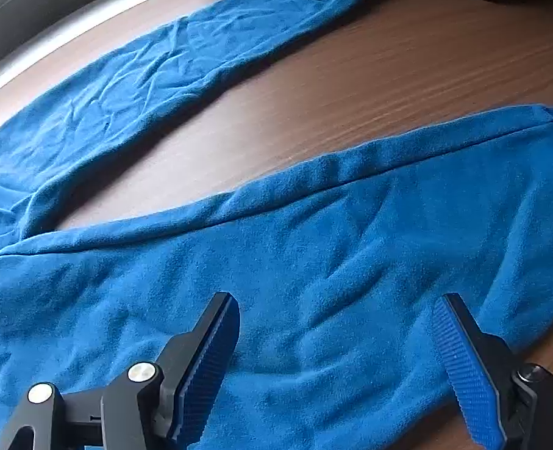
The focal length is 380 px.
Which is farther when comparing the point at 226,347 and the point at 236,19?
the point at 236,19

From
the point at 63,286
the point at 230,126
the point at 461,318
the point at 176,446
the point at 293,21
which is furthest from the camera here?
the point at 293,21

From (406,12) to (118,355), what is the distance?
1.107 ft

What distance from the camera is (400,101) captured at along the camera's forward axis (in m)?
0.225

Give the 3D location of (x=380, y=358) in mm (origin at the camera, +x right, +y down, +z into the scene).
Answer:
(42, 56, 146)

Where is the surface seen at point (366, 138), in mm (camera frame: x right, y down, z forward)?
(53, -52, 214)

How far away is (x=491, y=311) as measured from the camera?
5.61 inches

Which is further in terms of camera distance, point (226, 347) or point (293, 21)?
point (293, 21)

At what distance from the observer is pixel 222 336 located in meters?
0.104

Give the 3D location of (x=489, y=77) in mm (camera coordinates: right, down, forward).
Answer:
(152, -107, 225)

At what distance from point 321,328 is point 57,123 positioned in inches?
10.93

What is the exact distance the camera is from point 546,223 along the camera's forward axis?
15.5 centimetres

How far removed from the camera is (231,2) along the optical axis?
12.66 inches

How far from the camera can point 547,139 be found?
0.177 metres

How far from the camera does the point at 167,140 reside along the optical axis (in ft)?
0.799

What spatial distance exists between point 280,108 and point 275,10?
0.440 feet

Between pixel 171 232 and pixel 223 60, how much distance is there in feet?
0.508

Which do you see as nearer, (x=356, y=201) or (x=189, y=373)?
(x=189, y=373)

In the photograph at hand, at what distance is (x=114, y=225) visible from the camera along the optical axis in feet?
0.644

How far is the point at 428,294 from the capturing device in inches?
6.05

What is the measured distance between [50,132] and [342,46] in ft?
0.835

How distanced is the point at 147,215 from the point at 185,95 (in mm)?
100

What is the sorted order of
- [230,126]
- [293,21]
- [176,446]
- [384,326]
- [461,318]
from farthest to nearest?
[293,21]
[230,126]
[384,326]
[461,318]
[176,446]
